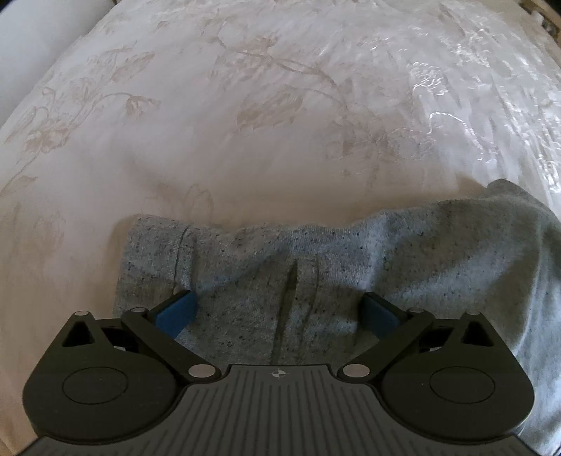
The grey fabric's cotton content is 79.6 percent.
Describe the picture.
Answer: A crumpled grey cloth lies on a pale, slightly shiny surface, with two black gripper fingers at the bottom of the view.
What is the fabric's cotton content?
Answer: 79.6 percent
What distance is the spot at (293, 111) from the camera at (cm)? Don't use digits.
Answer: Eighteen centimetres.
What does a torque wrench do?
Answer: It tightens a fastener to a set torque.
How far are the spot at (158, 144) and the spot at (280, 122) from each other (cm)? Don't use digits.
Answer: Nine centimetres.
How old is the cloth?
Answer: The photo can't show how old the cloth is.
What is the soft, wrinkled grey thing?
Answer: It is a piece of grey fabric, bunched into folds.
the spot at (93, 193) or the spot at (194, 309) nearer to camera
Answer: The spot at (194, 309).
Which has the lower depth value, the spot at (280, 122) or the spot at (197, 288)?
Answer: The spot at (197, 288).
